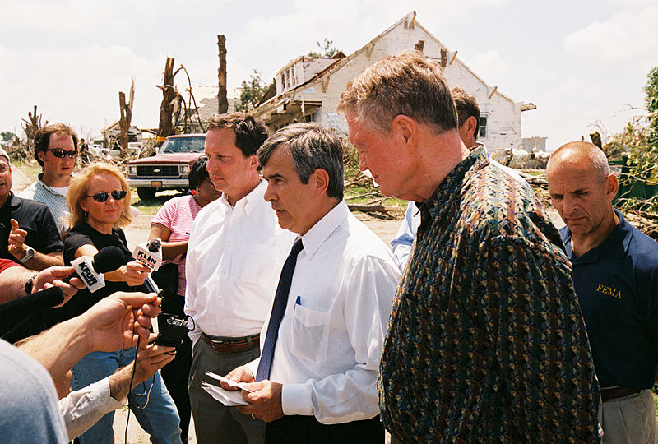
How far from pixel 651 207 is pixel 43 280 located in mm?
8789

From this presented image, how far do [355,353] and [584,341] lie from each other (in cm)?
104

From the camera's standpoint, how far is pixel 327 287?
2.18 m

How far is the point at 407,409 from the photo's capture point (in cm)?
155

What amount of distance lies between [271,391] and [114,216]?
214cm

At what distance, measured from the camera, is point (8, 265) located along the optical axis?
292 centimetres

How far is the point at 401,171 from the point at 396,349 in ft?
2.00

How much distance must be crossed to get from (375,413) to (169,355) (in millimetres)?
1132

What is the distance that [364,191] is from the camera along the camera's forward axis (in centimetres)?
1777

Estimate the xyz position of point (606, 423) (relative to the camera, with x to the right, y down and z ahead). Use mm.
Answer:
(1315, 953, 2248)

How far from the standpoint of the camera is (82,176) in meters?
3.58

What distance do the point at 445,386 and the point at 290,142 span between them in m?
1.44

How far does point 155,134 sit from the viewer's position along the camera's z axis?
70.1 feet

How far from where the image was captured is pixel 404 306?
1.56m

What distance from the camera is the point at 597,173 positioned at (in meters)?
2.56

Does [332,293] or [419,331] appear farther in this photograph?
[332,293]

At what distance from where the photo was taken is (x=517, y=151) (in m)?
28.7

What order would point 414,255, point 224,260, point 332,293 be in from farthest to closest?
point 224,260 → point 332,293 → point 414,255

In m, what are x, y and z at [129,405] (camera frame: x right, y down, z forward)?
(-1.29, 1.19, 3.07)

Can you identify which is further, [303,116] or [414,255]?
[303,116]

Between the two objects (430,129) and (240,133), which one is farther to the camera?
(240,133)

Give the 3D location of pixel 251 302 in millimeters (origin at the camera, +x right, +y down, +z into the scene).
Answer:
(-482, 502, 2939)

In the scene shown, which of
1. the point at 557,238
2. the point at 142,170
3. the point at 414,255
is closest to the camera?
the point at 557,238
